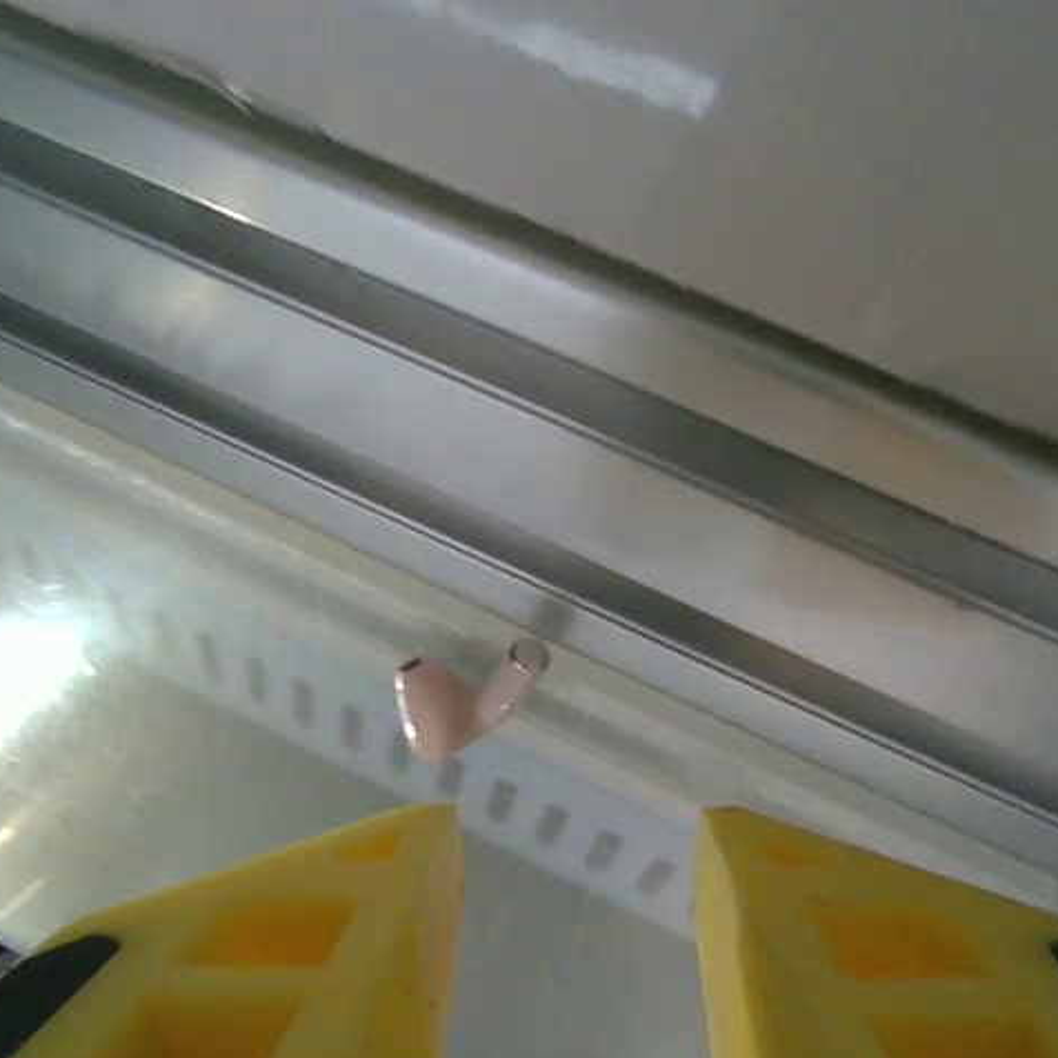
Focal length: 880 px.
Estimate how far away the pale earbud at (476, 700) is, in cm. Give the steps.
Actual size ≈ 2.2 cm
Edge pixels: (401, 716), (534, 688)
Size in the image = sqrt((534 - 401)^2 + (716 - 688)^2) = 136 px
Distance = focal length * actual size / size in the image = 880 * 2.2 / 136 = 14.2 cm
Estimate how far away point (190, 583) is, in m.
0.16
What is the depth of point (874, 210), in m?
0.08
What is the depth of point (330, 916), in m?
0.07
